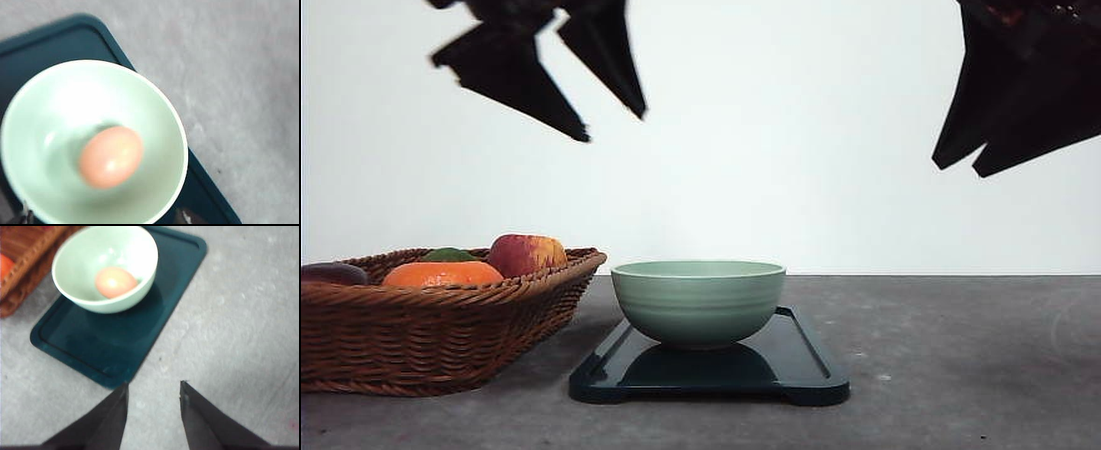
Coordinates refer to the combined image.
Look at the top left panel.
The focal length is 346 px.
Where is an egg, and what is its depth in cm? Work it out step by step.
Location: (112, 156)
Edges: (85, 180), (137, 134)
Size in the image = sqrt((137 - 85)**2 + (180 - 134)**2) = 69 px
True size ~ 5.8 cm
Depth = focal length * true size / size in the image = 346 * 5.8 / 69 = 29.1 cm
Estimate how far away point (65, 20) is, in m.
0.350
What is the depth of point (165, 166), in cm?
27.4
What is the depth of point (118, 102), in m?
0.303
